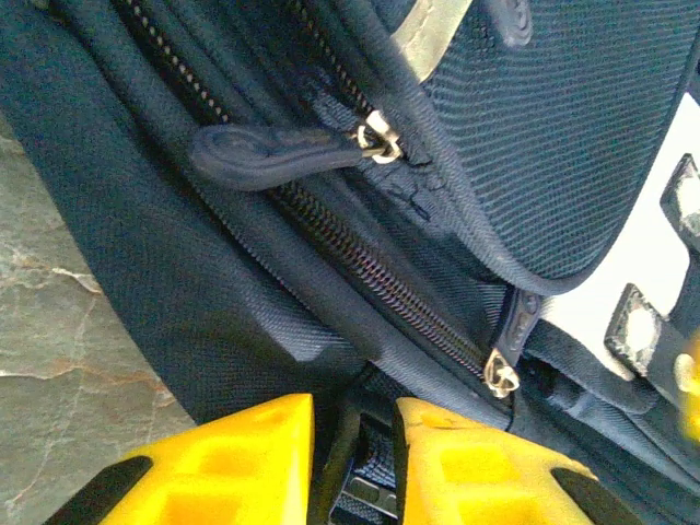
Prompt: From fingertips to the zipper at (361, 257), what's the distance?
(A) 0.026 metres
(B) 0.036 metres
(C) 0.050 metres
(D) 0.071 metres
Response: B

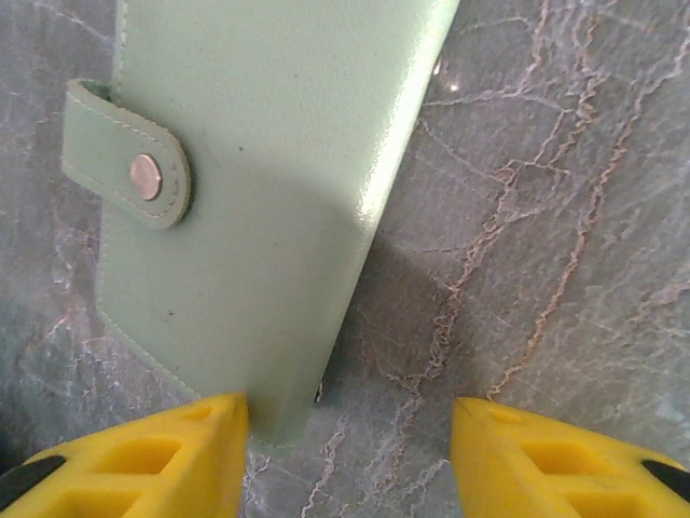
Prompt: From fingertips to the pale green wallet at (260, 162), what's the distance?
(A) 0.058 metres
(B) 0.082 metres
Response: A

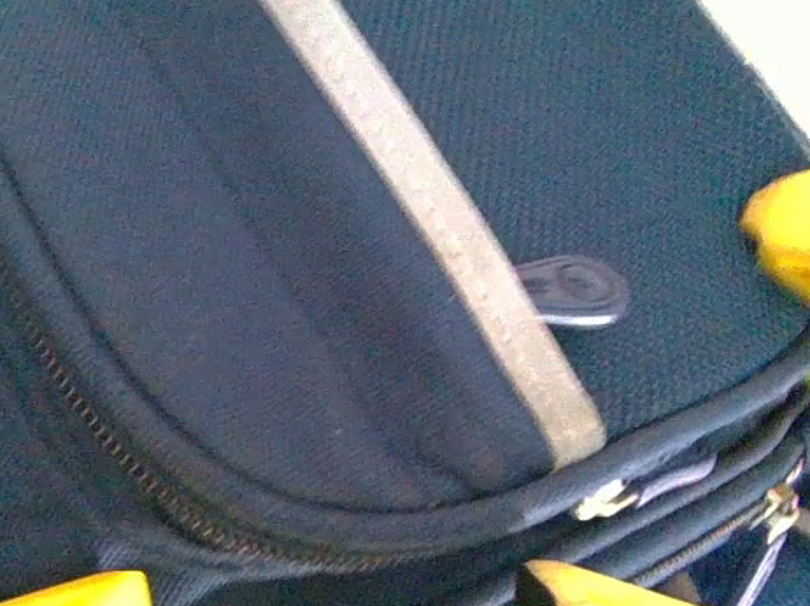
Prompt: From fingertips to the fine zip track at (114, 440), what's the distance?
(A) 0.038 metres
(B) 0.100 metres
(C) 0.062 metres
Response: A

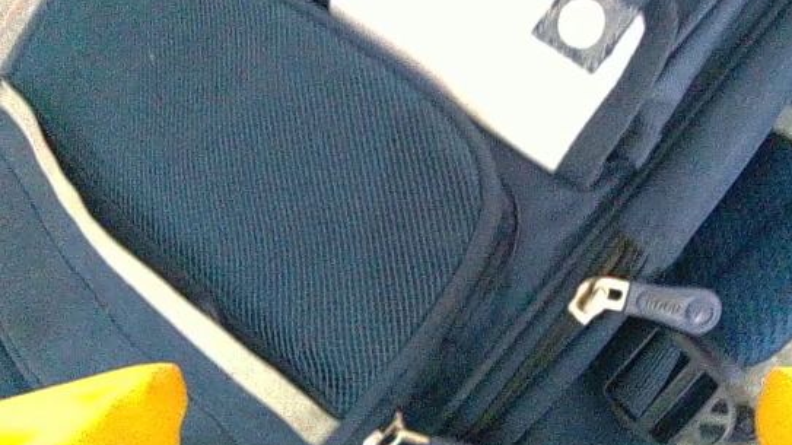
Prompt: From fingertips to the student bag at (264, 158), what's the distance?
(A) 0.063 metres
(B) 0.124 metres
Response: B

